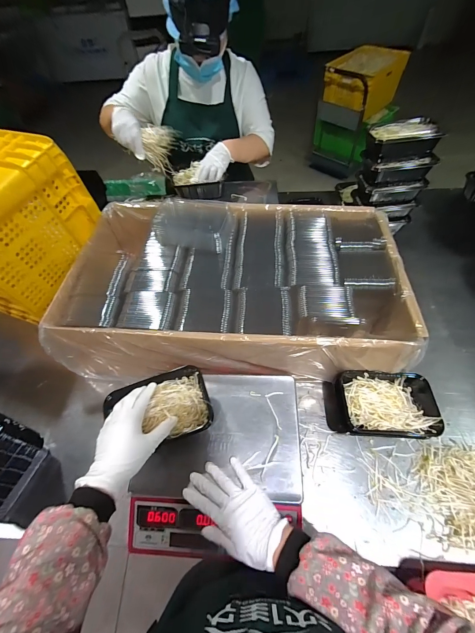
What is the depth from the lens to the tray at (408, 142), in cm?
75.3
